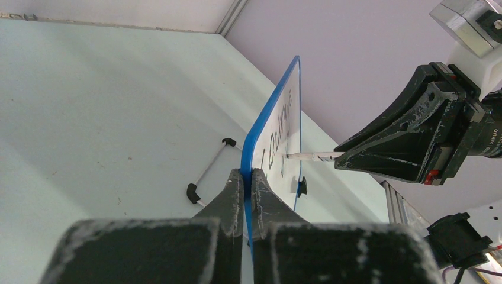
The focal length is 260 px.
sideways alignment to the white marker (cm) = right by 8
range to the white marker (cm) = 28
